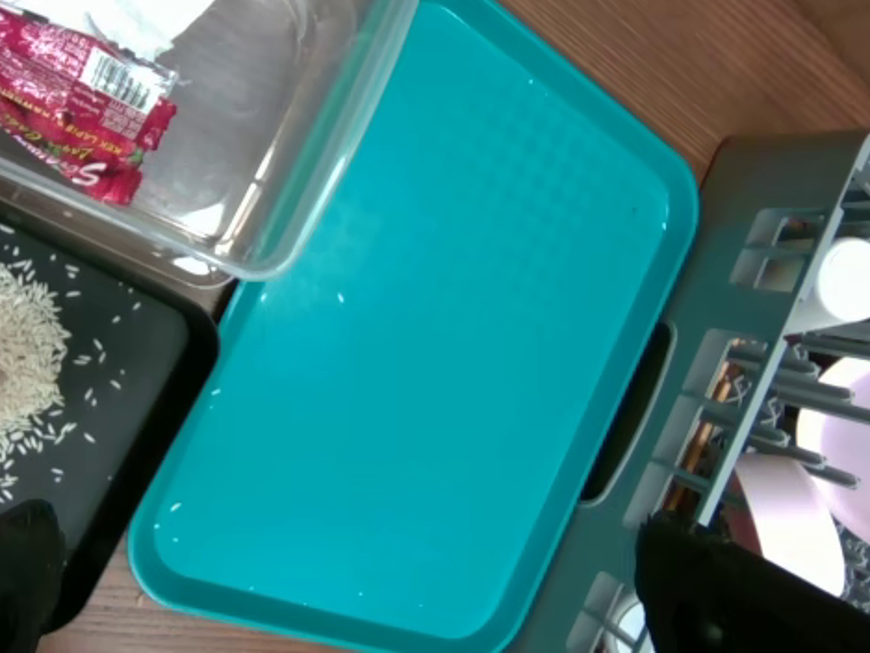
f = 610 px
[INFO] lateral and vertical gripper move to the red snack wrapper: left by 12 cm and up by 4 cm
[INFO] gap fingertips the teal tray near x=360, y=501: 32 cm
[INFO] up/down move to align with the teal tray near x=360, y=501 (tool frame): down by 21 cm
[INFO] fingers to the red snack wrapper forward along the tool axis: 22 cm
